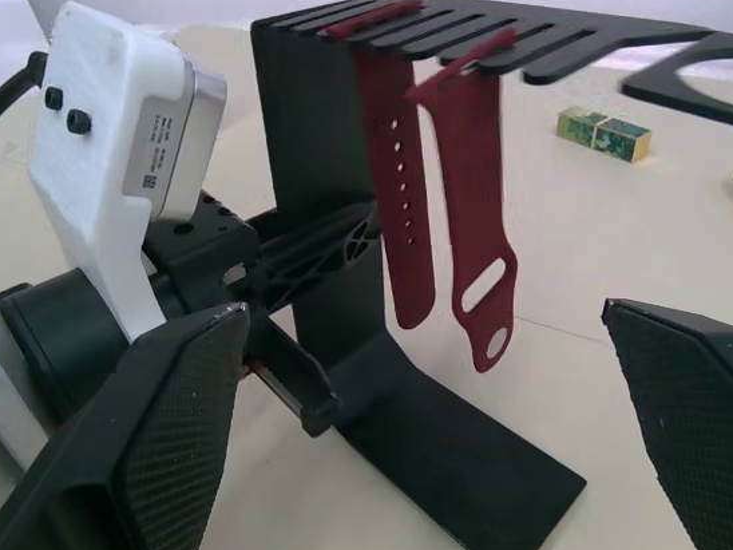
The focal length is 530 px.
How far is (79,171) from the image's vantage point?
0.121 meters

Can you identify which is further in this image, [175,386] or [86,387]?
[86,387]

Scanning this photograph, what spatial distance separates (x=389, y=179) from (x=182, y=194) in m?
0.053

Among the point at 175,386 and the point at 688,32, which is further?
the point at 688,32

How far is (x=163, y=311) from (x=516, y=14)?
11.7 cm

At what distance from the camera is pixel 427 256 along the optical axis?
161mm

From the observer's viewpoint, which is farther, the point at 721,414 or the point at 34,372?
the point at 34,372

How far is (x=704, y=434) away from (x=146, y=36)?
12.5 cm

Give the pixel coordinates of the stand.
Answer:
[348,186]

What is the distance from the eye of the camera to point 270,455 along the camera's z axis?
0.236 m

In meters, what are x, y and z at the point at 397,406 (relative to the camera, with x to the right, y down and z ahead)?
(0.014, 0.061, 0.245)

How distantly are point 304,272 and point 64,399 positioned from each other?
0.079 meters

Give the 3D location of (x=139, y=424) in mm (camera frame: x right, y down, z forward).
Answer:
(-26, 17, 62)

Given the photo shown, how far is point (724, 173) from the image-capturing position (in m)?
0.380

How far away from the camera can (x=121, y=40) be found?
10.8 centimetres

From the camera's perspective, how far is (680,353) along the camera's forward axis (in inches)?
3.06

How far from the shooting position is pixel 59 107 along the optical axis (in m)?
0.123

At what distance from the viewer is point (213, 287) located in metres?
0.151
